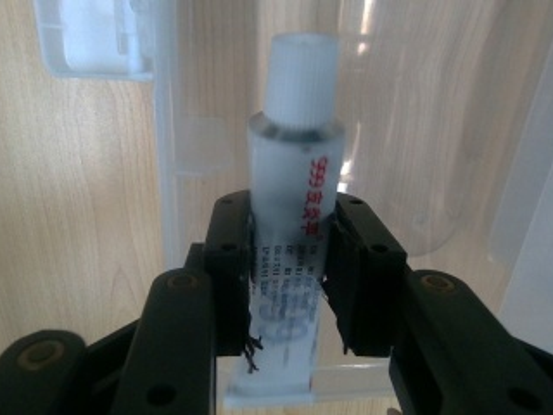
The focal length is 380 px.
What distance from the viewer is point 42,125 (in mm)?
193

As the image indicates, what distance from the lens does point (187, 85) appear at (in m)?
0.198

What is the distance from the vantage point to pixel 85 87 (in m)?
0.189

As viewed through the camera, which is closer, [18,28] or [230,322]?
[230,322]

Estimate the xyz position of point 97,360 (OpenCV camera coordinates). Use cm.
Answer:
(-3.0, 2.6, 6.2)

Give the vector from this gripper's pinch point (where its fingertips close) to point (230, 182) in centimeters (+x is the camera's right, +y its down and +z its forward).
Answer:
(-2.8, -2.1, 11.1)

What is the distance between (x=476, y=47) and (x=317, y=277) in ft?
0.624

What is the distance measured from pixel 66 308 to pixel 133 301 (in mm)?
44

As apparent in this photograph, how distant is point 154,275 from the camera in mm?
241

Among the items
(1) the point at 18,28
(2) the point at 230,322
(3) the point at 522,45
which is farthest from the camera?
(3) the point at 522,45

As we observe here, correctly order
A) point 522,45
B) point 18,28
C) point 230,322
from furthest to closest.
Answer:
point 522,45 > point 18,28 > point 230,322

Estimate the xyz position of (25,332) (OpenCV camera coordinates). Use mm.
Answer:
(-171, 85, 242)

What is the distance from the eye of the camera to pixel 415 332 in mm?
67

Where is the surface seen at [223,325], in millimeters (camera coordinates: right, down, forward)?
(-11, 25, 80)

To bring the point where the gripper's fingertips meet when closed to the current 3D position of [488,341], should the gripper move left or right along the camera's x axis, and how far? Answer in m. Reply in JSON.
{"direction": "right", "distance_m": 0.032}

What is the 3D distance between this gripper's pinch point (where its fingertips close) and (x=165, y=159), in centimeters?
12.2

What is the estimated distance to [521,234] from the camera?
0.901 feet

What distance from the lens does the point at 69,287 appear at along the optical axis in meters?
0.234

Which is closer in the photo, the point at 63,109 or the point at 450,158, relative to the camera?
the point at 63,109

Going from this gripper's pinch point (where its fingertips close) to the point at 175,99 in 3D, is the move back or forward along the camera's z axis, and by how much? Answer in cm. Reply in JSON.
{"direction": "forward", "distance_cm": 8.7}

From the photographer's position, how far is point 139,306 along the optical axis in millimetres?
249

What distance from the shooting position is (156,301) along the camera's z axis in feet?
0.212

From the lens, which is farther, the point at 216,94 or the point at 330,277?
the point at 216,94

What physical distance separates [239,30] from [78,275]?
6.97 inches

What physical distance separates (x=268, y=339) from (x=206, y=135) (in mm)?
137

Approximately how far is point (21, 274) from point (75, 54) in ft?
0.537

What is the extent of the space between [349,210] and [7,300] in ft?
0.794
